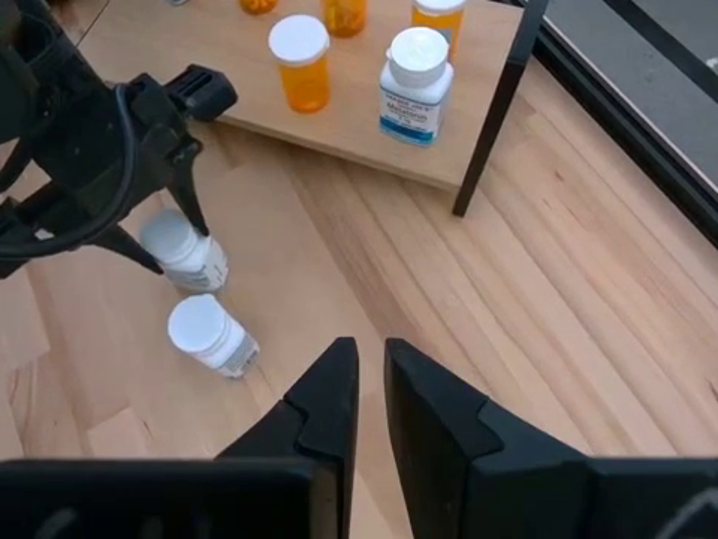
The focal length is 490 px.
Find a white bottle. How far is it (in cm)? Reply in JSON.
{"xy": [416, 77], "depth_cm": 33.1}
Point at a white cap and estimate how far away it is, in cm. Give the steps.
Position in the image: (296, 36)
Edge pixels: (272, 53), (325, 27)
Size in the image = sqrt((325 - 272)^2 + (53 - 27)^2) = 59 px
True size ≈ 4.5 cm
Depth = focal length * true size / size in the image = 490 * 4.5 / 59 = 37.4 cm
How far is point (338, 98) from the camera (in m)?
0.427
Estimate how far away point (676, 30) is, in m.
1.510
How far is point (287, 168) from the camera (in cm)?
45.7
